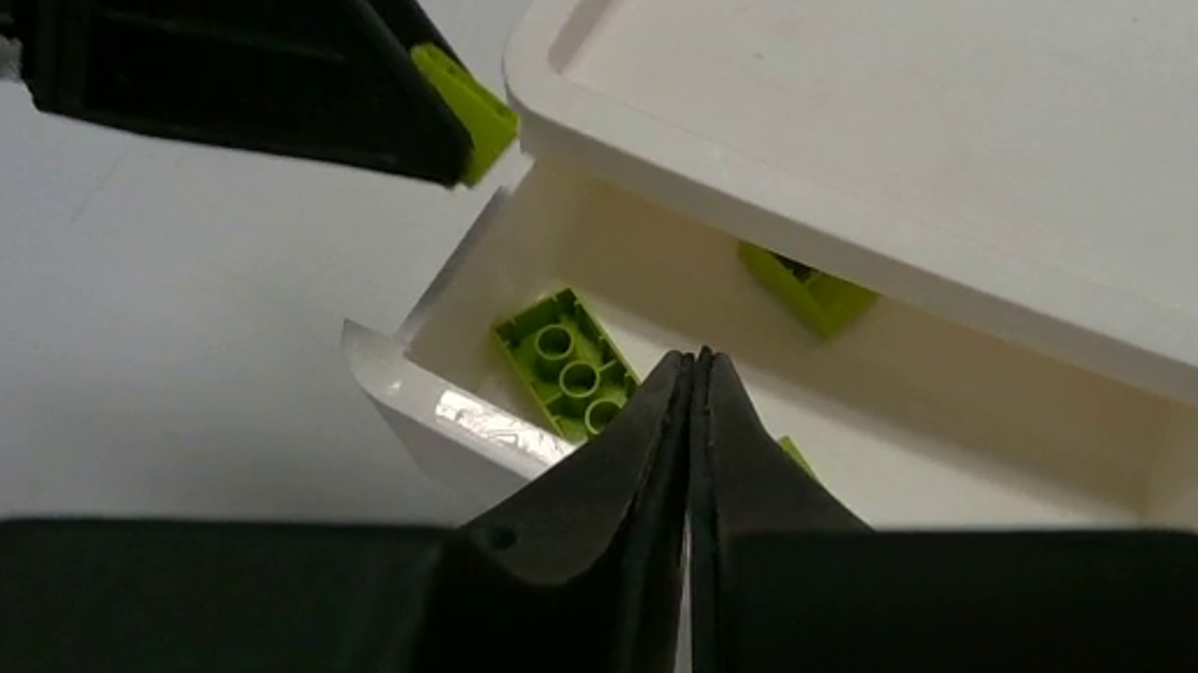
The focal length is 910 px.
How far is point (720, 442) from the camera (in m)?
0.103
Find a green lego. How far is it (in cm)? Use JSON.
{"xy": [560, 351], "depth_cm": 31.2}
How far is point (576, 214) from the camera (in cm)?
33.3
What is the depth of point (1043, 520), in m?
0.309
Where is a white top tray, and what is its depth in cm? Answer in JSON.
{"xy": [1050, 68], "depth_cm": 30.8}
